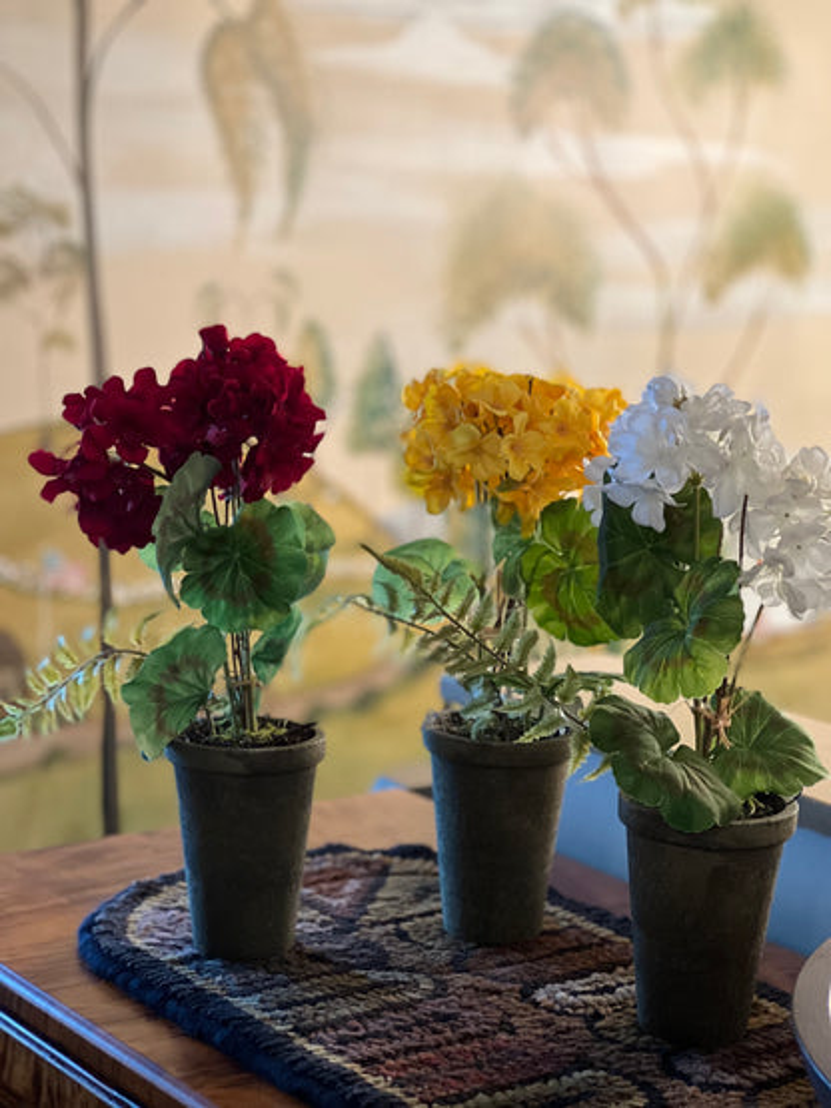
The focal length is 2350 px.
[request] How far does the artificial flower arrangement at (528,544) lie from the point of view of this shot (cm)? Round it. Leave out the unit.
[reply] 149
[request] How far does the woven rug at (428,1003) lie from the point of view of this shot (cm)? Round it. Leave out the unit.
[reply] 137
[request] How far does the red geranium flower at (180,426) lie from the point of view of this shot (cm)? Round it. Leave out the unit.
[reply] 140
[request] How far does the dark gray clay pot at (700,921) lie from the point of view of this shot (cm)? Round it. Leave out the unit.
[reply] 132
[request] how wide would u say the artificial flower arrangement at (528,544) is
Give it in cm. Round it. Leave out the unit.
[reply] 14
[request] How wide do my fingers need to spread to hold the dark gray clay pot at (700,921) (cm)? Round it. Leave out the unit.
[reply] 8
